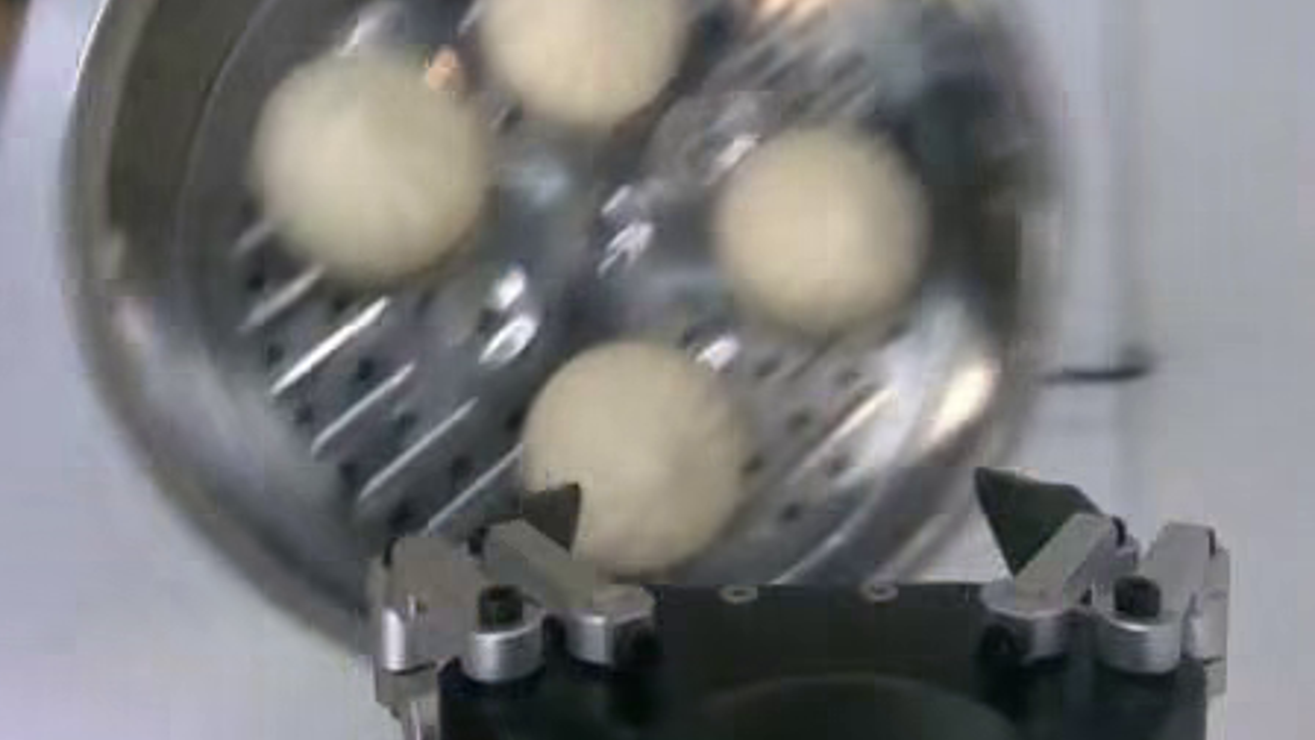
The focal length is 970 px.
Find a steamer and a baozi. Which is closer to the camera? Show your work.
Steamer: at (148, 306), depth: about 28.1 cm
Baozi: at (823, 227), depth: about 32.9 cm
Depths: 28.1 < 32.9
Answer: steamer
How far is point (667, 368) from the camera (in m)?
0.308
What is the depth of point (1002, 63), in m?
0.333
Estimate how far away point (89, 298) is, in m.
0.250
